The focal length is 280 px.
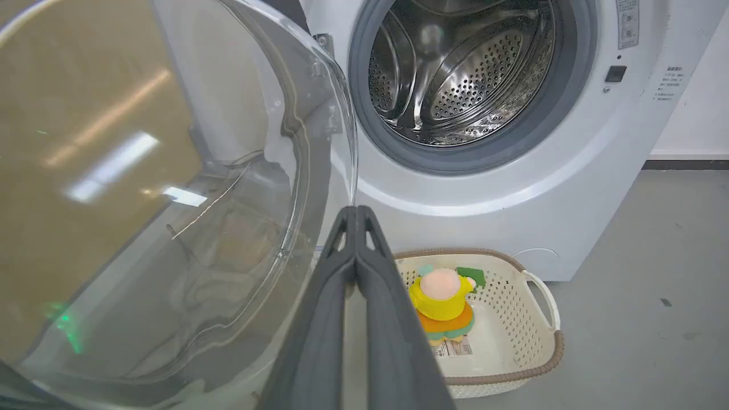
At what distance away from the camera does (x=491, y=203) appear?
0.52 metres

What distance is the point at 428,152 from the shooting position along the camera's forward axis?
0.49 m

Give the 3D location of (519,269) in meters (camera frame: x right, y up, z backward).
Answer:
(0.297, -0.135, -0.523)

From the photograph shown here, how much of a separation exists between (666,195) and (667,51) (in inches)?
32.80

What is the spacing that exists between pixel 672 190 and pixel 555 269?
71.1 centimetres

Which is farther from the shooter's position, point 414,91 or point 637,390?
point 414,91

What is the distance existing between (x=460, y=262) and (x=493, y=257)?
0.07 metres

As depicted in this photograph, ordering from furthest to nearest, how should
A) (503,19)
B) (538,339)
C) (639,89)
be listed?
(503,19)
(538,339)
(639,89)

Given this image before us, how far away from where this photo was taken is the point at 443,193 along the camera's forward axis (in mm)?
520

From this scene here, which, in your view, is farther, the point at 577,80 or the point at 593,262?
the point at 593,262

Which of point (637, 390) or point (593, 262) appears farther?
point (593, 262)

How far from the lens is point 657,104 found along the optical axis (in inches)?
14.69

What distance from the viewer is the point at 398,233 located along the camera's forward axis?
570 mm

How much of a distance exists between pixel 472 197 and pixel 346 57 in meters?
0.33

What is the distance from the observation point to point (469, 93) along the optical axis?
29.55 inches

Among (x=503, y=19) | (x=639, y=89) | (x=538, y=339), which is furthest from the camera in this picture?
(x=503, y=19)

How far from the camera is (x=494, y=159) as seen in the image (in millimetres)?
472

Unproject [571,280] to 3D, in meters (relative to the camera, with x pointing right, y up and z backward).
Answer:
(0.506, -0.199, -0.661)

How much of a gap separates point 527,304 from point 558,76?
38.4 cm

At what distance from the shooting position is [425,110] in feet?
2.64

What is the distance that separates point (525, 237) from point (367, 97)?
0.41m

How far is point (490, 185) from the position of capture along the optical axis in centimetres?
50.3

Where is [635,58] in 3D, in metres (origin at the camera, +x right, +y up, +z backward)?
(0.372, 0.191, -0.357)
